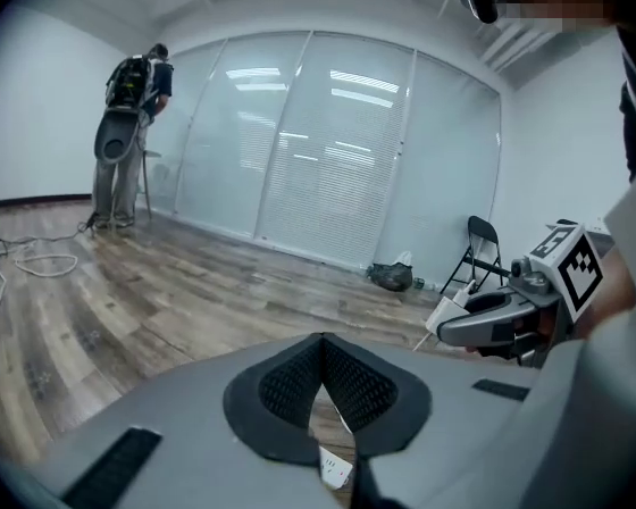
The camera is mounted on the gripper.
Seen from the camera, the spot at [468, 266] lies at a depth of 1.4 m.
From where the picture was taken, the folding chair at [480, 253] is about 1.4 m away.
The camera depth at the spot at [333, 206] is 1.4 m.
